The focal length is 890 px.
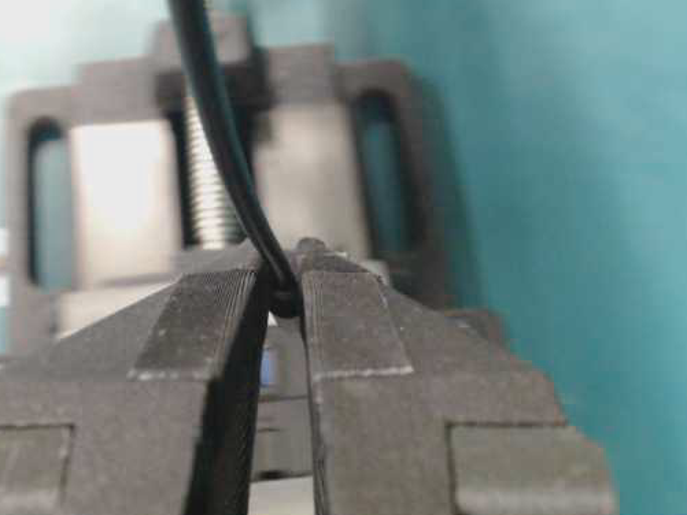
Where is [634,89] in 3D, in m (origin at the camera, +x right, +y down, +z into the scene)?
(0.119, -0.069, 0.368)

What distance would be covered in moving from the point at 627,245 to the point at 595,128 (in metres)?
0.050

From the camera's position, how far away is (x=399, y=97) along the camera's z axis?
0.352 meters

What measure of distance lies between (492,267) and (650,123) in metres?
0.091

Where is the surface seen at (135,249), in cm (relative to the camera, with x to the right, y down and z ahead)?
(-7.1, -0.3, 30.3)

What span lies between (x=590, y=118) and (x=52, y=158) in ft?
0.705

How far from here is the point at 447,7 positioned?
0.375m

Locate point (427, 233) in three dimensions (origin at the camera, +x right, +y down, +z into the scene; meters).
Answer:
(0.031, -0.009, 0.334)

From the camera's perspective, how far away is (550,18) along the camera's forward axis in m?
0.376

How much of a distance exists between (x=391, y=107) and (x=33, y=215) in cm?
14.6

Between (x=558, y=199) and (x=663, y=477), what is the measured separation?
4.29 inches

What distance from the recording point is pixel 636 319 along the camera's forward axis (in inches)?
13.32

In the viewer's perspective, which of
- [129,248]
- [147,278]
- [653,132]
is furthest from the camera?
[653,132]

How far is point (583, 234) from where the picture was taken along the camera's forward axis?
1.140ft

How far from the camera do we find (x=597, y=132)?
0.361 meters

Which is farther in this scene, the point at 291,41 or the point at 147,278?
the point at 291,41

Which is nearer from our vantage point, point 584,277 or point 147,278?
point 147,278

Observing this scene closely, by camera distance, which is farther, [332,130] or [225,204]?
[332,130]

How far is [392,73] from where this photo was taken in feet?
1.162

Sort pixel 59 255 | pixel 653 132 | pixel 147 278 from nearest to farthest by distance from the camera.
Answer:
pixel 147 278 → pixel 59 255 → pixel 653 132

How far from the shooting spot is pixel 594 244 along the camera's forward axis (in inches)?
13.64

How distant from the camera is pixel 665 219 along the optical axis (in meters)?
0.351

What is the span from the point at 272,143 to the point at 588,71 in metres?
0.140
